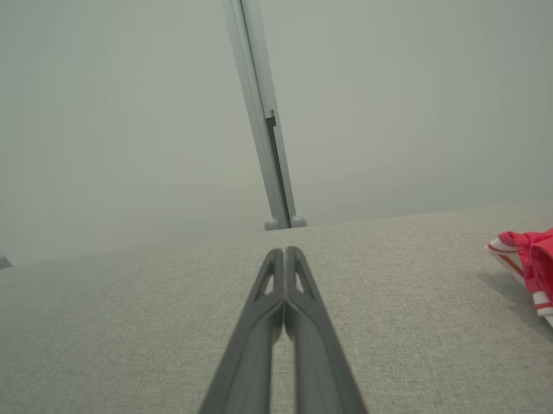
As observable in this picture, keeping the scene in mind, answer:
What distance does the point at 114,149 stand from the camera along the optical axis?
0.722m

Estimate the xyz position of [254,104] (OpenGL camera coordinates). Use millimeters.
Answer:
(-49, 225, -644)

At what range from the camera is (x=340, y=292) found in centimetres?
24.8

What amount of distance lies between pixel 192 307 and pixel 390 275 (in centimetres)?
19.0

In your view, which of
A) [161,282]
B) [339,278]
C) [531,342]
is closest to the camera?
[531,342]

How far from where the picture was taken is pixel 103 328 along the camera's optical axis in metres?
0.259

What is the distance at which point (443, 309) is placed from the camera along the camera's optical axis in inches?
8.36

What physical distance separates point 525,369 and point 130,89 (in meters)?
0.787

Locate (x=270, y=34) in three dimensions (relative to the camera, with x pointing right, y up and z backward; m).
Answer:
(-0.012, 0.343, -0.589)

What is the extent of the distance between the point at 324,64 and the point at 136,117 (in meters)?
0.443

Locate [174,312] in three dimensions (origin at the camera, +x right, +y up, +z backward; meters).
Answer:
(-0.097, -0.100, -0.263)

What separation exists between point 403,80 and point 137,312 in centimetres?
61.7

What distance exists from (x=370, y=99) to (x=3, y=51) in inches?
33.11

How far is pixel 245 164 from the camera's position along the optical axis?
0.697 metres

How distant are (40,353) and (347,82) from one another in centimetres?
64.0

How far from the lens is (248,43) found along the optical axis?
606 millimetres

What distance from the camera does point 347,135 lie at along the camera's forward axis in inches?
25.21

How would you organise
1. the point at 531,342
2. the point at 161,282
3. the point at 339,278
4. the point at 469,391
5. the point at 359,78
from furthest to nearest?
the point at 359,78 → the point at 161,282 → the point at 339,278 → the point at 531,342 → the point at 469,391

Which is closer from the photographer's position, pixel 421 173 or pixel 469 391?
pixel 469 391

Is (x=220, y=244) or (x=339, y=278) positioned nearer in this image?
(x=339, y=278)

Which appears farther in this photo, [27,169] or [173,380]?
[27,169]

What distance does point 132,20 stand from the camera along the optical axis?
61.0 cm

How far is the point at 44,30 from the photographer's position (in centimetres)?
63.3
